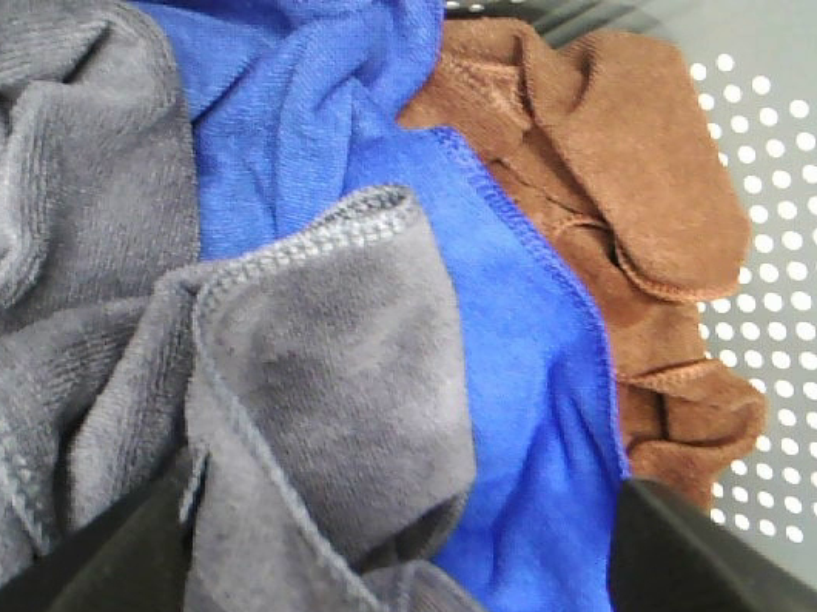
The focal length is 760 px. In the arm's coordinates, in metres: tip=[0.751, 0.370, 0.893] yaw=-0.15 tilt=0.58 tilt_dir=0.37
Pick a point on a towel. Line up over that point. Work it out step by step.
Towel: at (305, 386)
Where the gripper would land: (254, 451)
Gap right in the picture ≈ 0.012 m
Gap up in the picture ≈ 0.015 m
Picture right, in the arm's axes = (cos(yaw), sin(yaw)) = (cos(-0.15), sin(-0.15)) = (0.989, -0.149)
Picture up, in the arm's axes = (-sin(yaw), cos(yaw)) = (0.149, 0.989)
Move = gap right × picture right + gap up × picture up = 0.012 × (0.989, -0.149) + 0.015 × (0.149, 0.989) = (0.014, 0.013) m
New position = tip + move = (0.751, 0.370) + (0.014, 0.013) = (0.765, 0.383) m
Length of the move = √(0.014² + 0.013²) = 0.019 m
Already lined up (within 0.02 m)? 0.019 < 0.02, so yes
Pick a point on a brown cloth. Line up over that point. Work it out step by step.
Brown cloth: at (614, 168)
Where the gripper would land: (254, 451)
Gap right in the picture ≈ 0.131 m
Gap up in the picture ≈ 0.077 m
Picture right, in the arm's axes = (cos(yaw), sin(yaw)) = (cos(-0.15), sin(-0.15)) = (0.989, -0.149)
Picture up, in the arm's axes = (-sin(yaw), cos(yaw)) = (0.149, 0.989)
Move = gap right × picture right + gap up × picture up = 0.131 × (0.989, -0.149) + 0.077 × (0.149, 0.989) = (0.141, 0.057) m
New position = tip + move = (0.751, 0.370) + (0.141, 0.057) = (0.892, 0.427) m
Length of the move = √(0.141² + 0.057²) = 0.152 m
Already lined up (within 0.02 m)? 0.152 ≥ 0.02, so no
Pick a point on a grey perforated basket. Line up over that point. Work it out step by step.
Grey perforated basket: at (800, 153)
Where the gripper would land: (254, 451)
Gap right in the picture ≈ 0.175 m
Gap up in the picture ≈ 0.082 m
Picture right, in the arm's axes = (cos(yaw), sin(yaw)) = (cos(-0.15), sin(-0.15)) = (0.989, -0.149)
Picture up, in the arm's axes = (-sin(yaw), cos(yaw)) = (0.149, 0.989)
Move = gap right × picture right + gap up × picture up = 0.175 × (0.989, -0.149) + 0.082 × (0.149, 0.989) = (0.185, 0.055) m
New position = tip + move = (0.751, 0.370) + (0.185, 0.055) = (0.936, 0.425) m
Length of the move = √(0.185² + 0.055²) = 0.193 m
Already lined up (within 0.02 m)? 0.193 ≥ 0.02, so no
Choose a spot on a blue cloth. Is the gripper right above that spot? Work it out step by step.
Blue cloth: at (521, 386)
Where the gripper would land: (254, 451)
Gap right in the picture ≈ 0.111 m
Gap up in the picture ≈ 0.004 m
Picture right, in the arm's axes = (cos(yaw), sin(yaw)) = (cos(-0.15), sin(-0.15)) = (0.989, -0.149)
Picture up, in the arm's axes = (-sin(yaw), cos(yaw)) = (0.149, 0.989)
Move = gap right × picture right + gap up × picture up = 0.111 × (0.989, -0.149) + 0.004 × (0.149, 0.989) = (0.110, -0.013) m
New position = tip + move = (0.751, 0.370) + (0.110, -0.013) = (0.861, 0.357) m
Length of the move = √(0.110² + (-0.013)²) = 0.111 m
Lined up (within 0.02 m)? 0.111 ≥ 0.02, so no
